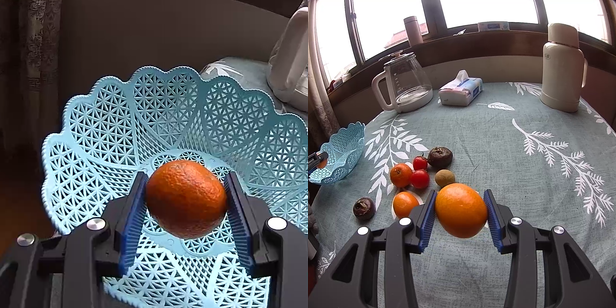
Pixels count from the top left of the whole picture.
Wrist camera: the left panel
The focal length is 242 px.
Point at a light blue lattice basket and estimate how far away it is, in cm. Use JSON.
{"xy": [117, 120], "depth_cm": 20.1}
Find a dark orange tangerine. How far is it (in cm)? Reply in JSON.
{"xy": [186, 199], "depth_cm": 9.6}
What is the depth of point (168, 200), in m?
0.097
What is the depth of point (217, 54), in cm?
61.5
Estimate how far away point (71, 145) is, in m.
0.154
